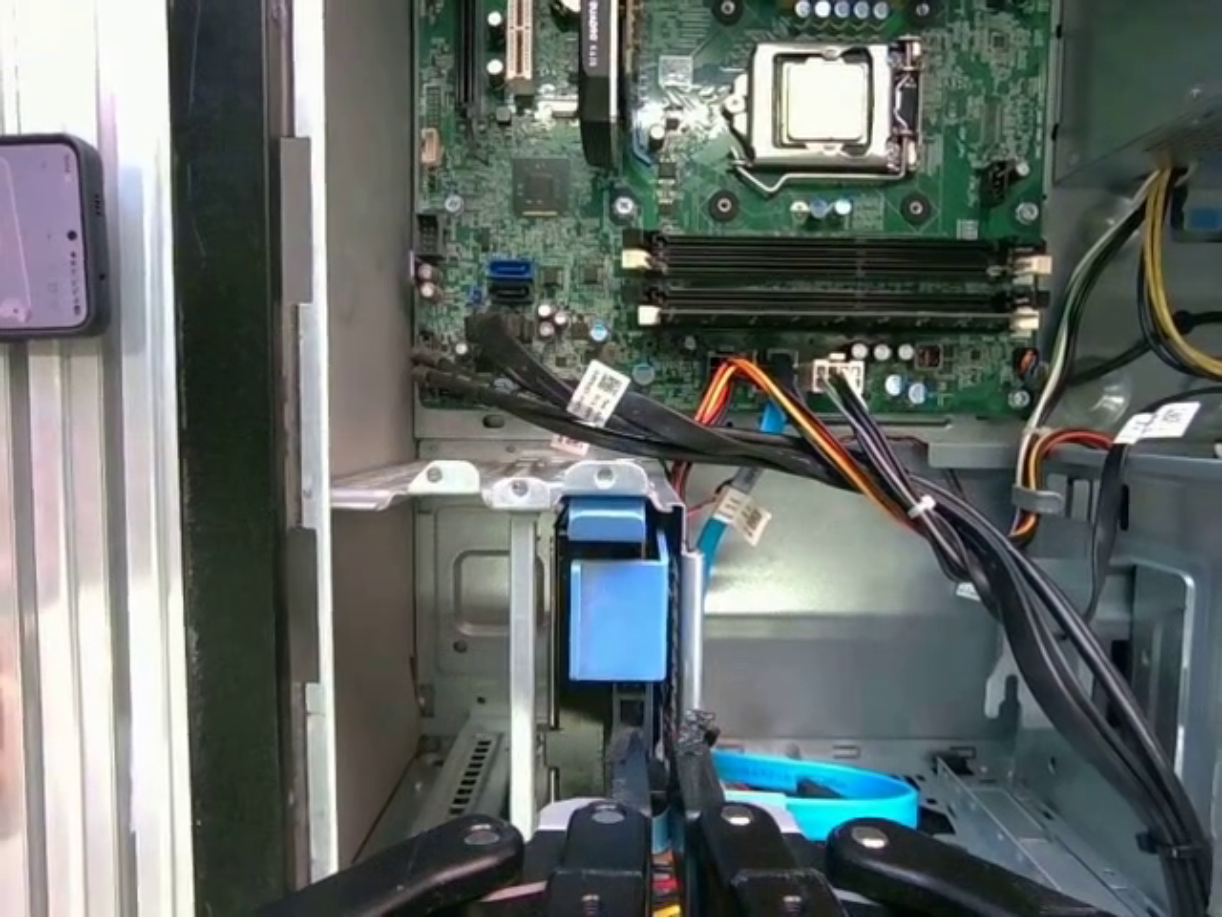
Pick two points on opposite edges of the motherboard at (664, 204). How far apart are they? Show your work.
Physical size: about 24.2 cm
Endpoints: (416, 203), (1041, 208)
Apparent size = sqrt((1041 - 416)^2 + (208 - 203)^2) = 625 px
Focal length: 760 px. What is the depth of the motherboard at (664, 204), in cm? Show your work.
Depth = focal length * physical size / apparent size = 760 * 24.2 / 625 = 29.4 cm
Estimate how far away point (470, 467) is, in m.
0.159
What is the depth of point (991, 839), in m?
0.263
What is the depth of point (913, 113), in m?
0.289
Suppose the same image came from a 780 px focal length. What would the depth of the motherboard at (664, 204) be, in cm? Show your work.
Depth = focal length * physical size / apparent size = 780 * 24.2 / 625 = 30.2 cm
